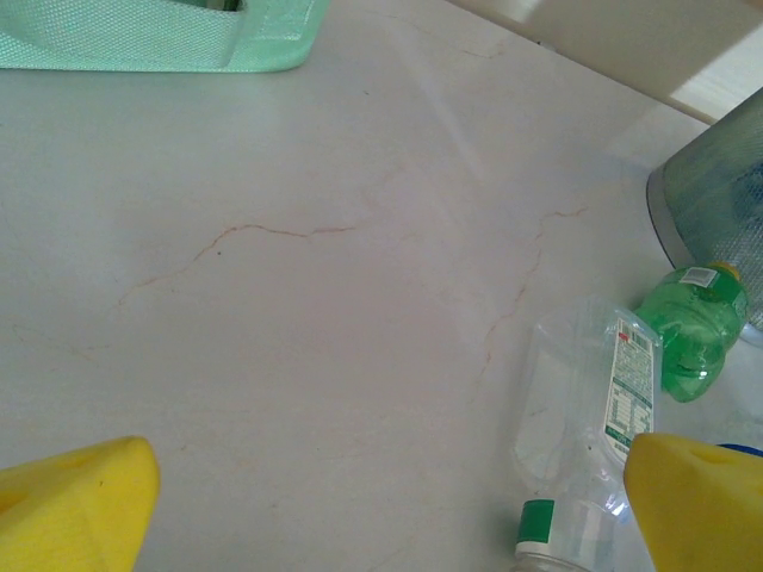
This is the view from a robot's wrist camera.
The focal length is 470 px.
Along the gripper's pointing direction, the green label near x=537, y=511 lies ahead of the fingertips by 3.0 inches.
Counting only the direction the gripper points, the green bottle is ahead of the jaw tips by 7.7 inches.
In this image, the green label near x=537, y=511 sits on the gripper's right.
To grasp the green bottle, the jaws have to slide right.
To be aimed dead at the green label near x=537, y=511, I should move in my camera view down.
